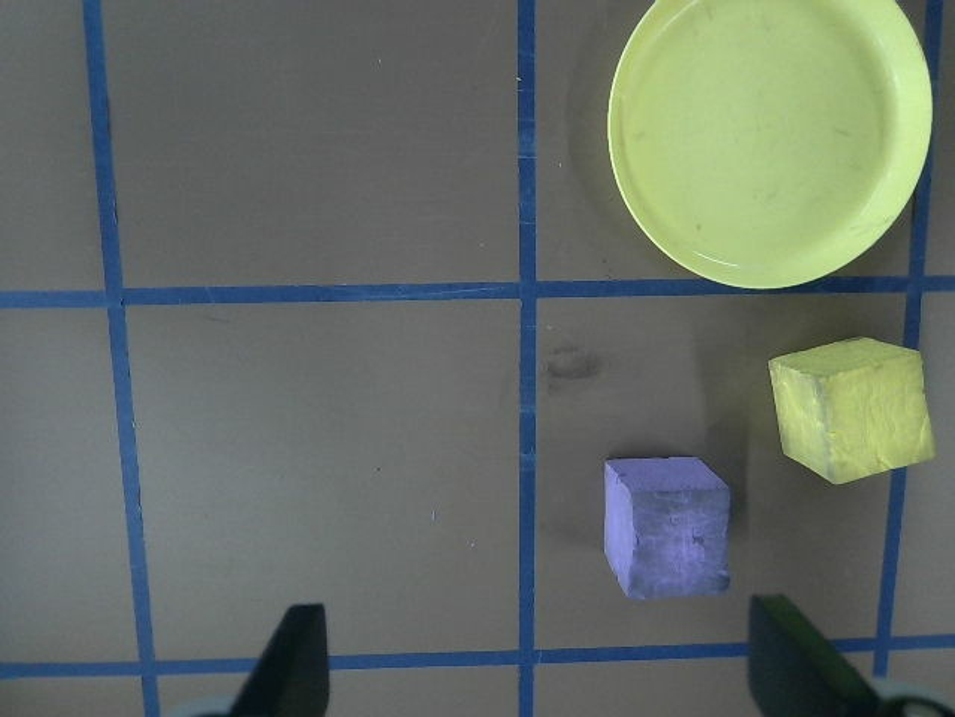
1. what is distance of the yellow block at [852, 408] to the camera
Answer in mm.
369mm
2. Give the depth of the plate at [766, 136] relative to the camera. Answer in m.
0.401m
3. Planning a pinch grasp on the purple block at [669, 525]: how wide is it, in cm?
7.6cm
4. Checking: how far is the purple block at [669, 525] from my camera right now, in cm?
37.7cm
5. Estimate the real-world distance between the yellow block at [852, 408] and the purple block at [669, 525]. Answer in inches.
4.6in
